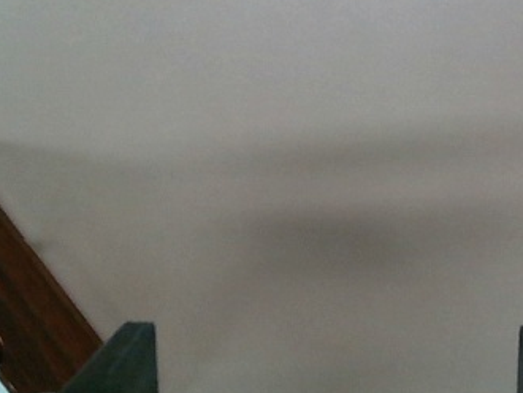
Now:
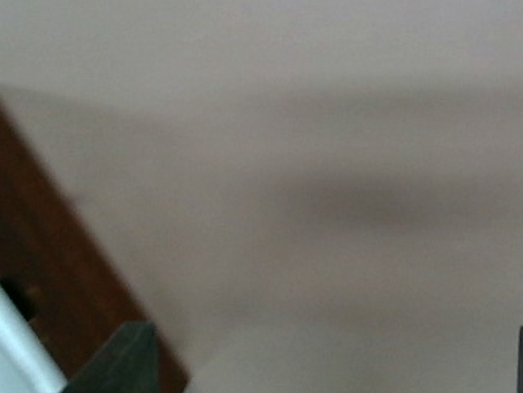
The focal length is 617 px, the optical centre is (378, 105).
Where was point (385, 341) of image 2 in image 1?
[355, 365]
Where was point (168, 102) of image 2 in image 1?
[130, 143]
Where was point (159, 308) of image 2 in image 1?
hidden
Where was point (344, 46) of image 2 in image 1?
[298, 80]
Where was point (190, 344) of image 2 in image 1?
[161, 386]
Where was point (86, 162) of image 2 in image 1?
[49, 208]
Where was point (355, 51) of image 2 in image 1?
[309, 83]
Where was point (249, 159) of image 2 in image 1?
[212, 194]
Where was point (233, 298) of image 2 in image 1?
[202, 335]
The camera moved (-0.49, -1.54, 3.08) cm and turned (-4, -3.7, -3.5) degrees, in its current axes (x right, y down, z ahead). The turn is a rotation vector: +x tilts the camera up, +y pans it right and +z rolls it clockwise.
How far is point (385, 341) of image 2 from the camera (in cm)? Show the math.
Same point in image 1: (355, 365)
Lens distortion: small
Without the rotation = (355, 365) rotated by (4, 3.7, 3.5) degrees = (381, 315)
Shift in y = 315 - 341 = -26 px
Pixels from centre = 315 - 105 = 210 px
Depth = (focal length * move down - pixels from centre * move ahead) / shift = (617 * (-1.54) - 210 * 3.08) / (-26) = (-950.18 - 646.8) / (-26) = -1596.98 / (-26) = 61.4 cm
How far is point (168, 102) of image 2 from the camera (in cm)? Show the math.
Same point in image 1: (130, 143)
Lens distortion: small
Without the rotation = (130, 143) rotated by (4, 3.7, 3.5) degrees = (175, 86)
Shift in y = 86 - 102 = -16 px
Pixels from centre = 86 - 105 = -19 px
Depth = (focal length * move down - pixels from centre * move ahead) / shift = (617 * (-1.54) - (-19) * 3.08) / (-16) = (-950.18 - (-58.52)) / (-16) = -891.66 / (-16) = 55.7 cm
